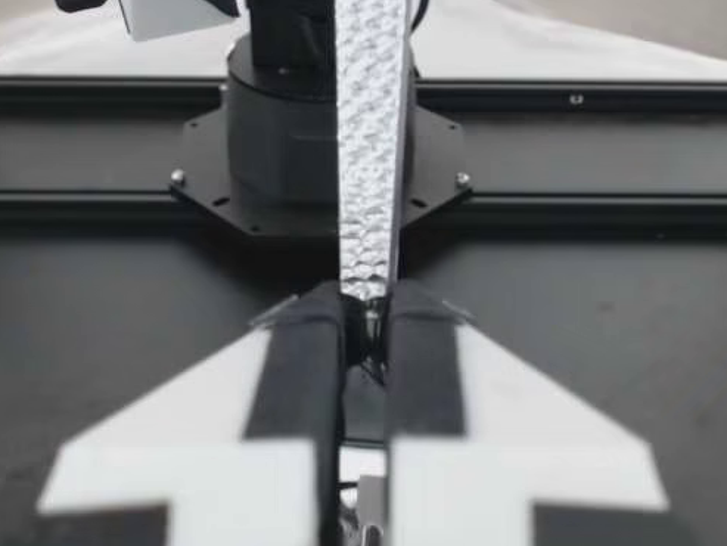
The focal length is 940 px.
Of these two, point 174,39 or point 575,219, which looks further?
point 174,39

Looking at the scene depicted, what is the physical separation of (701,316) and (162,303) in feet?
1.060

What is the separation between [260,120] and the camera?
1.883 feet

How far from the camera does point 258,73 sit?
0.579m

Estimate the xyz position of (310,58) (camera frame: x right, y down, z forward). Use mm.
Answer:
(-32, -129, 573)

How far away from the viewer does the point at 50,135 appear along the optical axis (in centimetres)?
72.7

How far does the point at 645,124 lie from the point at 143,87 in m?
0.402

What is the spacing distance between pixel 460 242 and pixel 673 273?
0.136 meters

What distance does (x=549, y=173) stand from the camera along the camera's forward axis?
0.694m

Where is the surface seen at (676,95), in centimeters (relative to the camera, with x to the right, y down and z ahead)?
(25.5, -14.5, 77.5)

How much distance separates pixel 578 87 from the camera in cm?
77.1

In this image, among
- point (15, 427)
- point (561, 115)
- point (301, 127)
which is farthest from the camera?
point (561, 115)

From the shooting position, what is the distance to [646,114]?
77.3cm

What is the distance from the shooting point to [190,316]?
0.552m

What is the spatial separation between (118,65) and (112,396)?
405 mm

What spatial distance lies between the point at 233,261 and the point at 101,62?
0.311 m

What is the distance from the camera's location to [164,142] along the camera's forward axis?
719 mm

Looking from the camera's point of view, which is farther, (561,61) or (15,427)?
(561,61)

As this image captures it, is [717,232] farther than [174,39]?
No

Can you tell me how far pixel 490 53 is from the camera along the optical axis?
2.786 ft

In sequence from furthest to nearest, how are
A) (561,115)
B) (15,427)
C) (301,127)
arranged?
(561,115)
(301,127)
(15,427)

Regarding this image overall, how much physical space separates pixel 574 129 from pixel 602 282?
0.200 meters

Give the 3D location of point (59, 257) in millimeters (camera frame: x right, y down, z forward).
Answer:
(-194, -10, 599)
